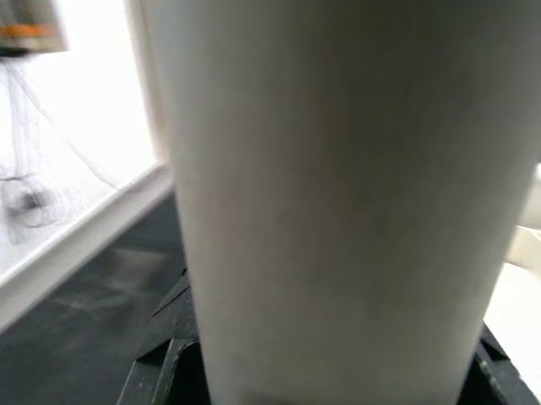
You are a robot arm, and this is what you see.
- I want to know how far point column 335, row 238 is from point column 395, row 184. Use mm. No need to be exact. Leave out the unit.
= 11
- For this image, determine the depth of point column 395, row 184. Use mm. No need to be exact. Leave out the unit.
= 43
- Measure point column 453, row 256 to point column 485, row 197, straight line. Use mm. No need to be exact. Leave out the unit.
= 9
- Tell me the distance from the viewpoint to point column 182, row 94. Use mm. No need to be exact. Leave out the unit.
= 47
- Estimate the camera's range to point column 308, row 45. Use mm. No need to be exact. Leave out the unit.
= 39
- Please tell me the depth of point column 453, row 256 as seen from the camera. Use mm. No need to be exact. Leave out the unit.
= 49
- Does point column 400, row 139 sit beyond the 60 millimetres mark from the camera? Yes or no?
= no
